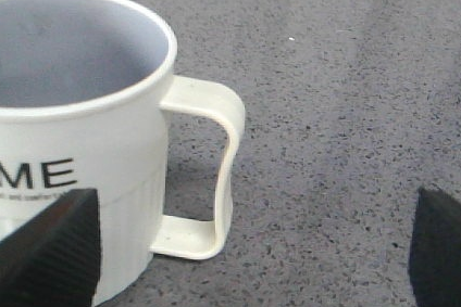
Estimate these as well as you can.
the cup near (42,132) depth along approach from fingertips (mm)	36
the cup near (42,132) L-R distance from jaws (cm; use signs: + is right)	-6
